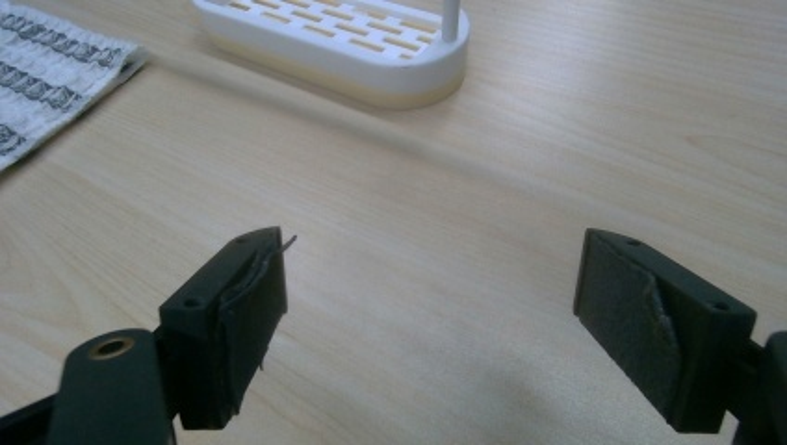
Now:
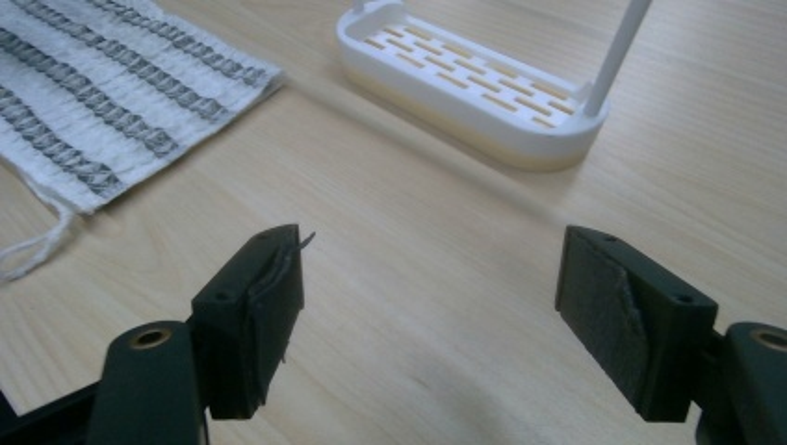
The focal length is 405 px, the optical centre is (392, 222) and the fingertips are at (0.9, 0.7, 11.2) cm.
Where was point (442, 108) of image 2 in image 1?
[306, 59]
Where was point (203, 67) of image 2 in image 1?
[54, 55]
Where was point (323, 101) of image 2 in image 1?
[190, 72]
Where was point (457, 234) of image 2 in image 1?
[327, 183]
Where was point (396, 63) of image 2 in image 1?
[261, 22]
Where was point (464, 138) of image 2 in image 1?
[334, 86]
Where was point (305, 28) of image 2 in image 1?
[171, 2]
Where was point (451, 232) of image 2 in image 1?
[321, 182]
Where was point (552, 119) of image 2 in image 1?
[419, 53]
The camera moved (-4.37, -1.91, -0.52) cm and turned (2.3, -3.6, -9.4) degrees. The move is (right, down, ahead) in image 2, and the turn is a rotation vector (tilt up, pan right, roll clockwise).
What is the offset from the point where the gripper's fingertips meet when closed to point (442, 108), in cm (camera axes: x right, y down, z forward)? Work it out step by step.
Same point in image 1: (306, 59)
Lens distortion: small
Without the rotation = (306, 59) rotated by (-2.3, 3.6, 9.4) degrees = (359, 69)
Shift in x = 359 − 442 = -83 px
Pixels from centre = 359 − 392 = -33 px
Depth = (focal length × move right − pixels from centre × move ahead) / shift = (405 × (-4.37) − (-33) × (-0.52)) / (-83) = (-1769.85 − 17.16) / (-83) = -1787.01 / (-83) = 21.5 cm
Right of the camera = (x − centre x) × depth / focal length = (442 − 392) × 21.5 / 405 = 2.7 cm
Down from the camera = (y − centre y) × depth / focal length = (108 − 222) × 21.5 / 405 = -6.1 cm
From the fingertips = (right, down, depth) − fingertips = (2.7, -6.1, 21.5) − (0.9, 0.7, 11.2) = (1.8, -6.8, 10.3) cm
Between the fingers? no
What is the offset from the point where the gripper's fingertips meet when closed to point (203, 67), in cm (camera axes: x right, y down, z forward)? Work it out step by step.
Same point in image 1: (54, 55)
Lens distortion: small
Without the rotation = (54, 55) rotated by (-2.3, 3.6, 9.4) degrees = (128, 33)
Shift in x = 128 − 203 = -75 px
Pixels from centre = 128 − 392 = -264 px
Depth = (focal length × move right − pixels from centre × move ahead) / shift = (405 × (-4.37) − (-264) × (-0.52)) / (-75) = (-1769.85 − 137.28) / (-75) = -1907.13 / (-75) = 25.4 cm
Right of the camera = (x − centre x) × depth / focal length = (203 − 392) × 25.4 / 405 = -11.9 cm
Down from the camera = (y − centre y) × depth / focal length = (67 − 222) × 25.4 / 405 = -9.7 cm
From the fingertips = (right, down, depth) − fingertips = (-11.9, -9.7, 25.4) − (0.9, 0.7, 11.2) = (-12.8, -10.4, 14.2) cm
Between the fingers? no
